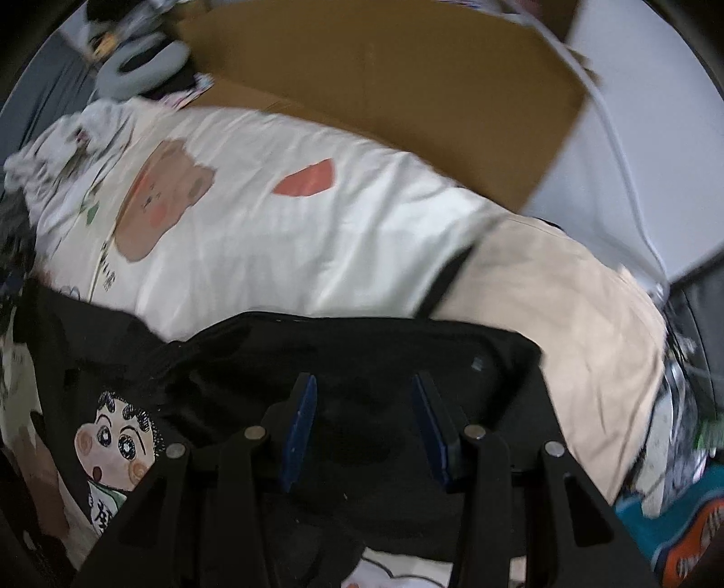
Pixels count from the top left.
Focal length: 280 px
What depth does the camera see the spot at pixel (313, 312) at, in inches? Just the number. 9.3
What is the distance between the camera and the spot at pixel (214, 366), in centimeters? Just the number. 19.6
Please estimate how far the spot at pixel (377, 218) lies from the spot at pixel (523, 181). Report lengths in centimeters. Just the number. 16.7
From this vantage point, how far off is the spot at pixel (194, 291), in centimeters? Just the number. 24.9
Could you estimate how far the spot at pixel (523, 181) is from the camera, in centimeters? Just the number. 24.1
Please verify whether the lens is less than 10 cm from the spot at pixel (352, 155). no
